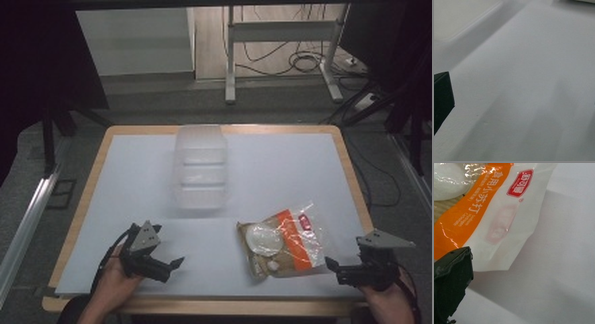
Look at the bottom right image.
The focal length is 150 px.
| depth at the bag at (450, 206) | 0.158 m |
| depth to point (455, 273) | 0.073 m |
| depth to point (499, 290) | 0.139 m |
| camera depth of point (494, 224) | 0.135 m |
